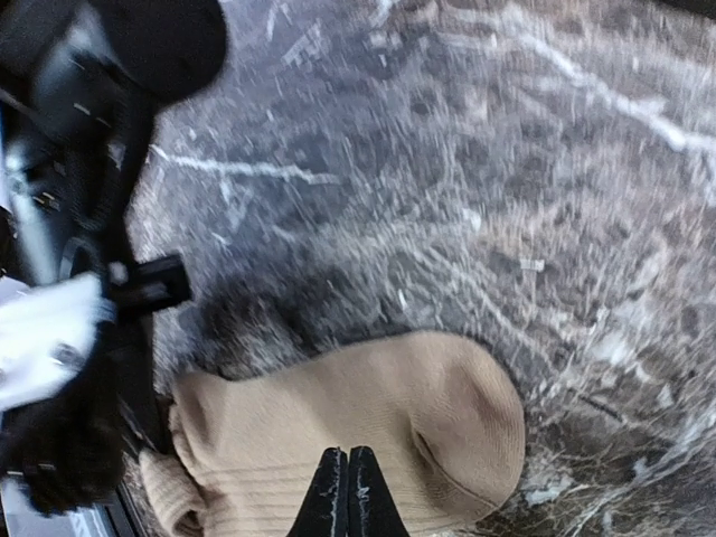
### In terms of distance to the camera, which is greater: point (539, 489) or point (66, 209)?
point (66, 209)

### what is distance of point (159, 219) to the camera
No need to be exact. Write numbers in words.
twenty-seven centimetres

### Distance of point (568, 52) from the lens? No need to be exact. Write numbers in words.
thirteen centimetres

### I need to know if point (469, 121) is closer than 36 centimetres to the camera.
yes

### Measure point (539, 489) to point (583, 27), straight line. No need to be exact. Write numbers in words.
nineteen centimetres

